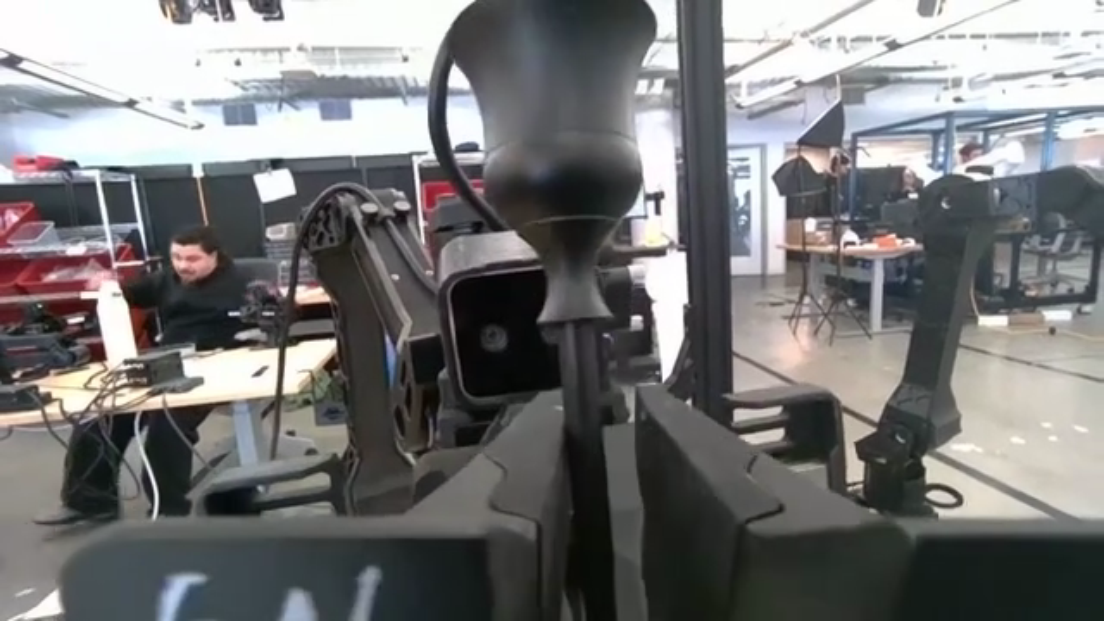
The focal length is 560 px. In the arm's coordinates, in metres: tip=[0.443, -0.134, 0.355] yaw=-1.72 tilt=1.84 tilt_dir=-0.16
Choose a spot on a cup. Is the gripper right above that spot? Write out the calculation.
Cup: at (552, 104)
Spot straight below the gripper: (608, 412)
Offset right in the image ≈ -0.009 m
Offset up in the image ≈ -0.005 m, ignoring height (the point only appears above the landing spot because of the viewpoint)
Image right, in the arm's axes = (cos(yaw), sin(yaw)) = (cos(-1.72), sin(-1.72)) = (-0.149, -0.989)
Image up, in the arm's axes = (-sin(yaw), cos(yaw)) = (0.989, -0.149)
Move = offset right × image right + offset up × image up = -0.009 × (-0.149, -0.989) + (-0.005) × (0.989, -0.149) = (-0.004, 0.010) m
Target = tip + move = (0.443, -0.134) + (-0.004, 0.010) = (0.439, -0.124) m
Length of the move = √((-0.004)² + 0.010²) = 0.011 m
Lined up (within 0.02 m)? 0.011 < 0.02, so yes
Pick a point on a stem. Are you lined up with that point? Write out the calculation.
Stem: at (583, 397)
Spot straight below the gripper: (608, 412)
Offset right in the image ≈ -0.006 m
Offset up in the image ≈ -0.010 m, ignoring height (the point only appears above the landing spot because of the viewpoint)
Image right, in the arm's axes = (cos(yaw), sin(yaw)) = (cos(-1.72), sin(-1.72)) = (-0.149, -0.989)
Image up, in the arm's axes = (-sin(yaw), cos(yaw)) = (0.989, -0.149)
Move = offset right × image right + offset up × image up = -0.006 × (-0.149, -0.989) + (-0.010) × (0.989, -0.149) = (-0.009, 0.007) m
Target = tip + move = (0.443, -0.134) + (-0.009, 0.007) = (0.434, -0.127) m
Length of the move = √((-0.009)² + 0.007²) = 0.011 m
Lined up (within 0.02 m)? 0.011 < 0.02, so yes
